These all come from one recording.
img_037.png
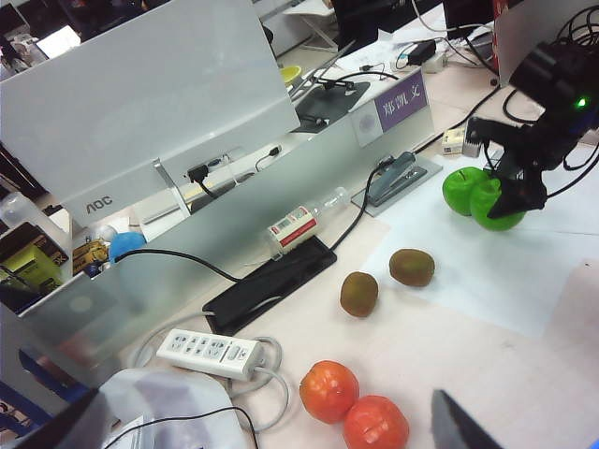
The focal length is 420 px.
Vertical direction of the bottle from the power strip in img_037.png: up
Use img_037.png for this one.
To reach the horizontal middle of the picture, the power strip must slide right.
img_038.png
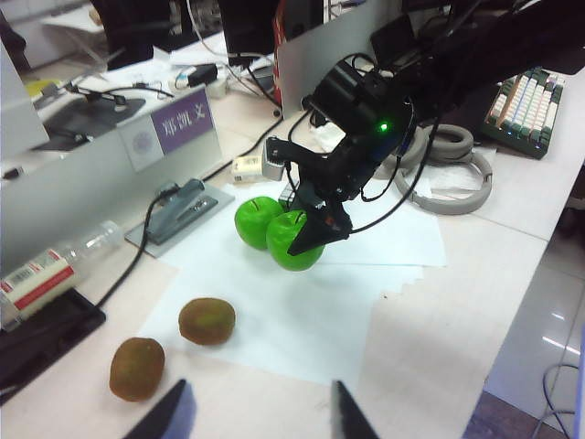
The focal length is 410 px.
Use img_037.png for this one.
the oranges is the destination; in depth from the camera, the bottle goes closer
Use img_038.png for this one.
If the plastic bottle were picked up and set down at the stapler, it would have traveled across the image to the right.
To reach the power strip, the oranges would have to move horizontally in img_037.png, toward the left.
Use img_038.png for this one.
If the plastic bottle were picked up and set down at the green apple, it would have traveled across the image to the right.
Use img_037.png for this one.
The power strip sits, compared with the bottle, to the left in the photo.
